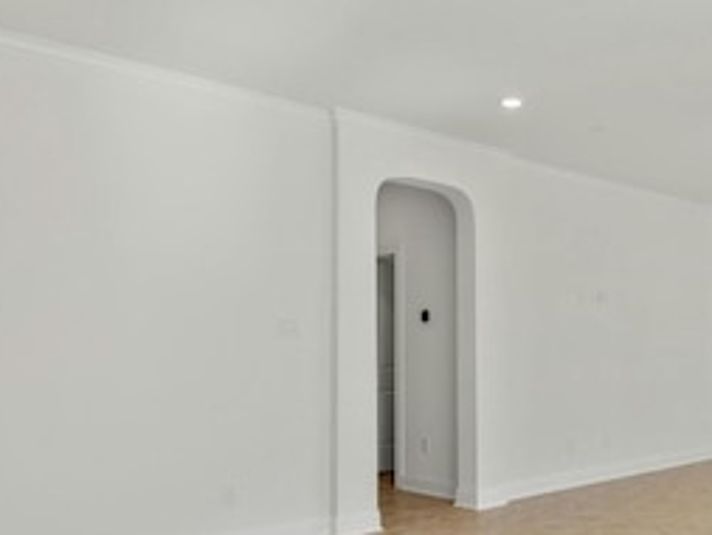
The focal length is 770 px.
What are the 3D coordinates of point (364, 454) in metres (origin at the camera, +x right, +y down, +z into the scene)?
(0.08, 1.30, 5.32)

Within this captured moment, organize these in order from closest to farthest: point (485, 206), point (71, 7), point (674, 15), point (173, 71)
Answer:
point (674, 15) → point (71, 7) → point (173, 71) → point (485, 206)

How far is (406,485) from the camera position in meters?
6.95

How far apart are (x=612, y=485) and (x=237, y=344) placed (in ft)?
11.9

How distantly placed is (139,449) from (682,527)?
140 inches

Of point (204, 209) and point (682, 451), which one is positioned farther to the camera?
point (682, 451)

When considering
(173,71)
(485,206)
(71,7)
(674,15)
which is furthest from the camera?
(485,206)

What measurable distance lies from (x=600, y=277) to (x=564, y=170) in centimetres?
106

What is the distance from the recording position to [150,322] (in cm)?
489

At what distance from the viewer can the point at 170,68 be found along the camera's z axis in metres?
5.07

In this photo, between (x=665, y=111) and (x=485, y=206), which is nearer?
(x=665, y=111)

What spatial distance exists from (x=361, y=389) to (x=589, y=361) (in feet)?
8.41

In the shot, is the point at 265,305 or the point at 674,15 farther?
the point at 265,305

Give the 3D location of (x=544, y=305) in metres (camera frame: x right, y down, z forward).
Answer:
(1.67, 0.33, 6.55)

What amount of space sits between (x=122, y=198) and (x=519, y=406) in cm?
333

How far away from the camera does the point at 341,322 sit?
535 centimetres

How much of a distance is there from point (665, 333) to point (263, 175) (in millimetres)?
4497

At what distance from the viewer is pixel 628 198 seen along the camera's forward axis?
24.1 ft

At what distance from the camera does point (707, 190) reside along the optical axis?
7243 millimetres

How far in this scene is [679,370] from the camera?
7.56 m

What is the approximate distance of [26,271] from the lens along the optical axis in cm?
459

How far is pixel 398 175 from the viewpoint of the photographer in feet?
19.1

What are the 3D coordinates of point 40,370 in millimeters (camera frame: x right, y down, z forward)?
(-1599, 586, 4570)
